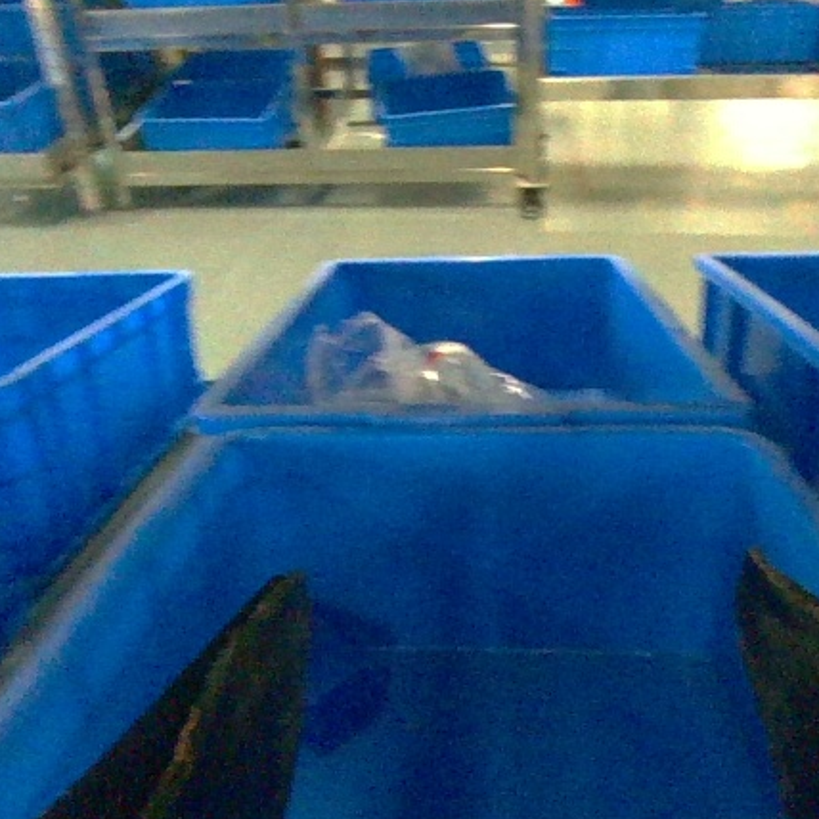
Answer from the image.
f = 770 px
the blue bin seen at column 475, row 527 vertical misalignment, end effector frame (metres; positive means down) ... 0.222
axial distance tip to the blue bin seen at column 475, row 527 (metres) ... 0.299
